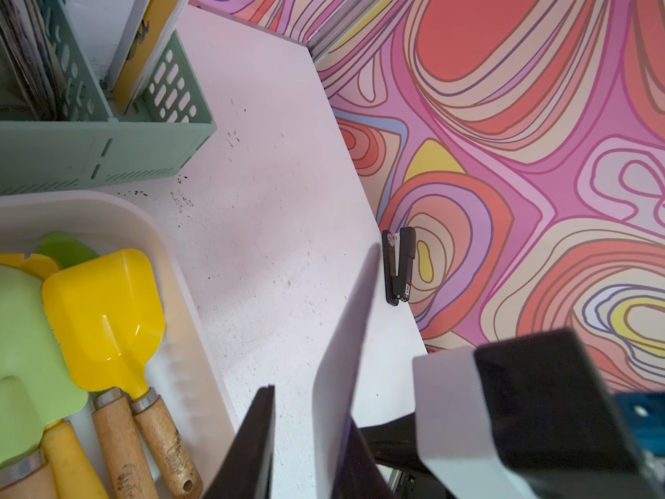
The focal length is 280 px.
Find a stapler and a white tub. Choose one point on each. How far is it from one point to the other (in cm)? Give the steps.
Stapler: pixel (398, 243), depth ≈ 59.6 cm
White tub: pixel (4, 224), depth ≈ 16.0 cm
Difference across the image ≈ 38.7 cm
Depth difference = 59.6 - 16.0 = 43.6 cm
Straight-line distance = √(difference across the image² + depth difference²) = √(38.7² + 43.6²) = 58.3 cm
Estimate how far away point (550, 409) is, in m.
0.070
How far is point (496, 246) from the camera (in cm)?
54.5
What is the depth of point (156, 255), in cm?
21.8
